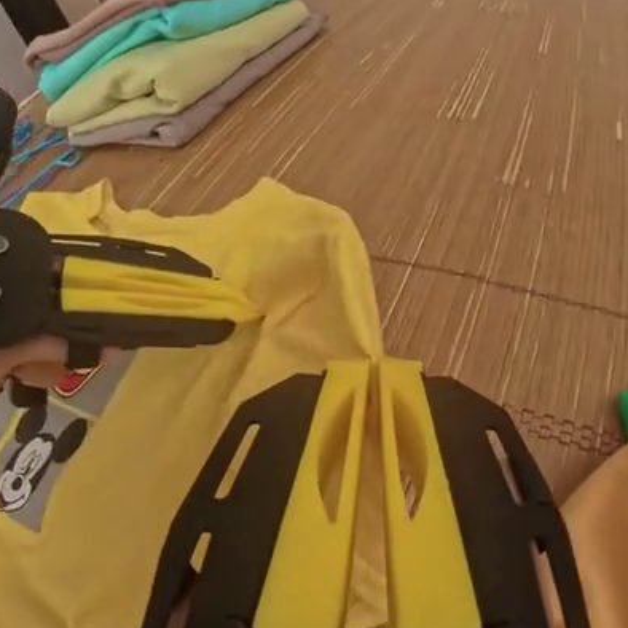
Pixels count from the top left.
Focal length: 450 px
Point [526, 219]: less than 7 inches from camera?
no
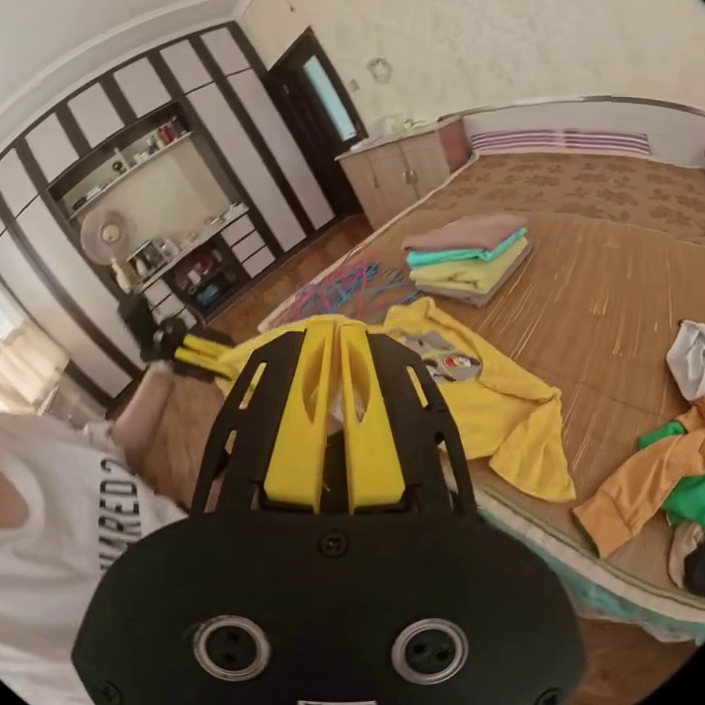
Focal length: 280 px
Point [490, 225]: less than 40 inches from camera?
yes
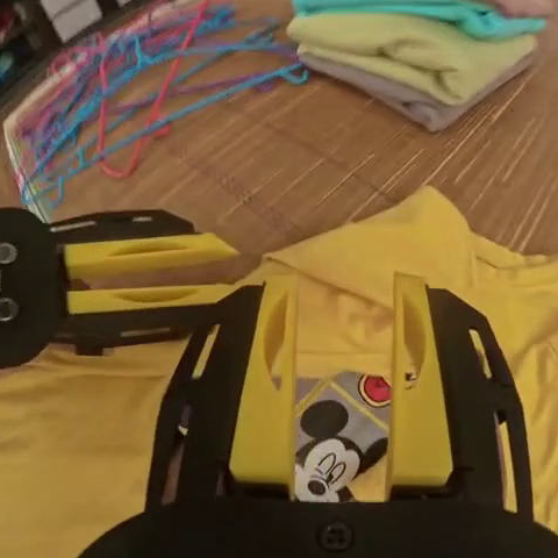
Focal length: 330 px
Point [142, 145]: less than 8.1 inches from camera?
no
